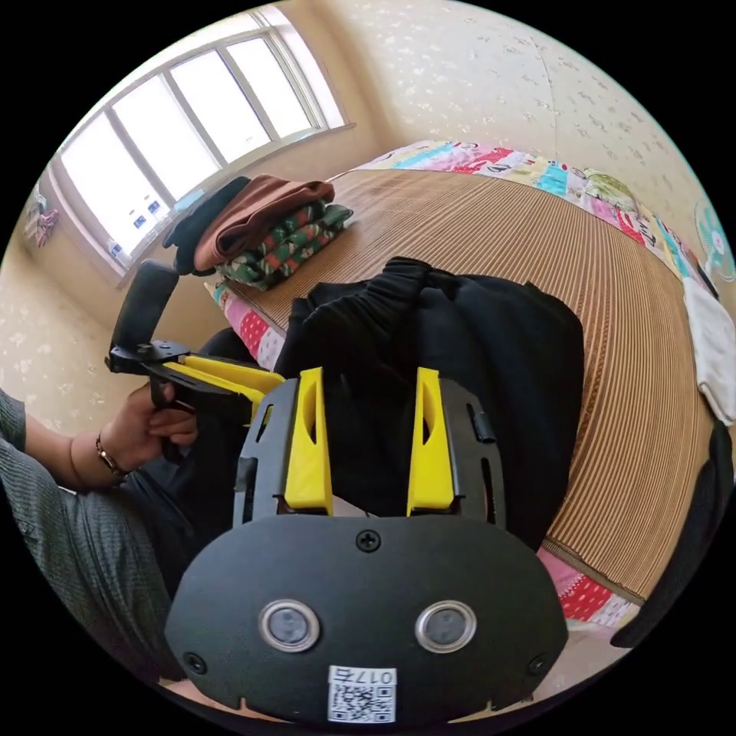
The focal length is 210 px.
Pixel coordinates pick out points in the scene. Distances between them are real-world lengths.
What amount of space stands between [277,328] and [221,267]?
0.856 feet

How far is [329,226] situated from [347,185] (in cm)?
48.1

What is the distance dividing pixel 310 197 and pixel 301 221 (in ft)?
0.185

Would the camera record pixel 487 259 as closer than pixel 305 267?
Yes

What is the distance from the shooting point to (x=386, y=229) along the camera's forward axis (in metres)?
0.395

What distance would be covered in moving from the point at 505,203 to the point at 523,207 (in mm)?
44

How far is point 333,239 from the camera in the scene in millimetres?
433

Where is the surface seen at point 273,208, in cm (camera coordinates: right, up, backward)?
(-17.0, 30.7, -30.9)

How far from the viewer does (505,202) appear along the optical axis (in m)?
0.350

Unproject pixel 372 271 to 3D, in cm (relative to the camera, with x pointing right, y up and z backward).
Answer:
(1.3, 16.9, -33.5)

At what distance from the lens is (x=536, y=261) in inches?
10.00

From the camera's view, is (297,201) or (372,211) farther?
(372,211)

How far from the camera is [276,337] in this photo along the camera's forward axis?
320 mm

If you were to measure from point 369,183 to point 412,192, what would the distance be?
246mm

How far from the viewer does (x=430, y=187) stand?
464mm

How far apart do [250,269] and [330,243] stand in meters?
0.189

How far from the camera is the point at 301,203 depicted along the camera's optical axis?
0.349m

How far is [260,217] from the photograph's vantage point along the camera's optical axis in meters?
0.300

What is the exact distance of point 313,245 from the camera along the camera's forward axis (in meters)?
0.400

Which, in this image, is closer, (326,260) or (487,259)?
(487,259)

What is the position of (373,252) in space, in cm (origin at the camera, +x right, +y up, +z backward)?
(1.6, 22.4, -36.3)
